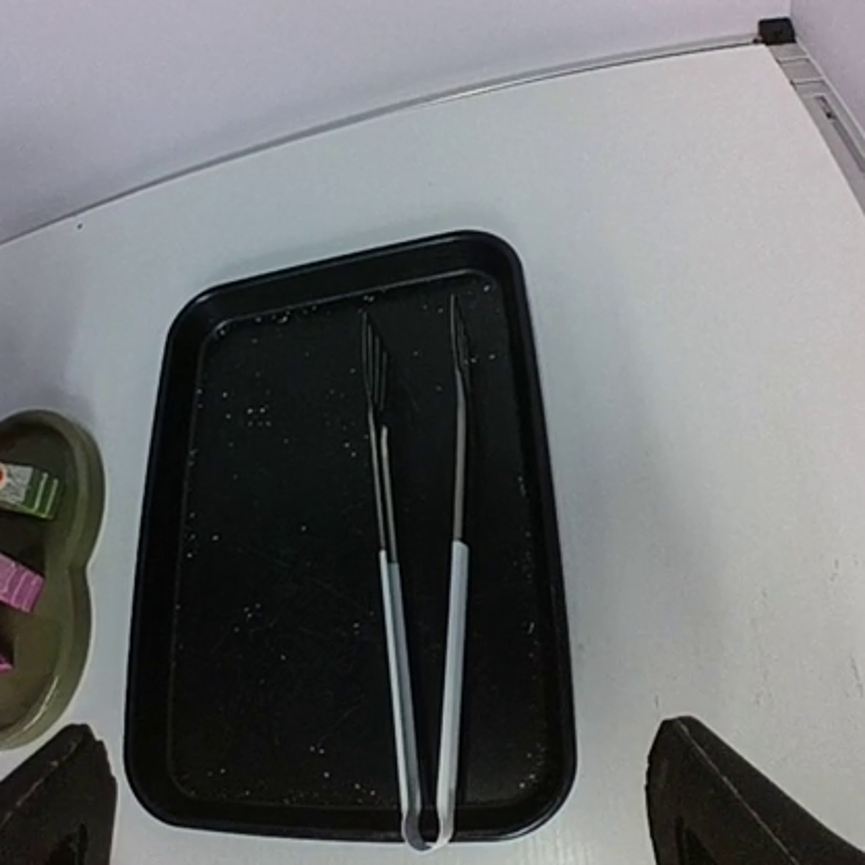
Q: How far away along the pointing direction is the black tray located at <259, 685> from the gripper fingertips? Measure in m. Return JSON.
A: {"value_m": 0.201}
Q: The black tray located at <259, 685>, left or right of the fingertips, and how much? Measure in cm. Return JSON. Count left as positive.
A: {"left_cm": 6.6}
